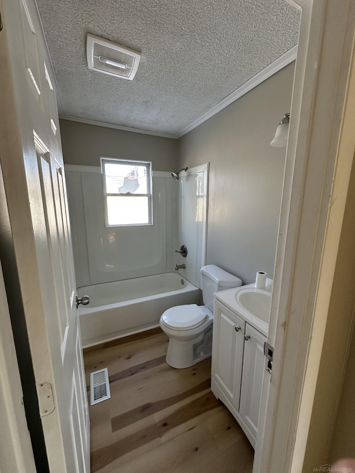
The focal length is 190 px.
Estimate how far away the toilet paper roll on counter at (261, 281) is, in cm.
146.0
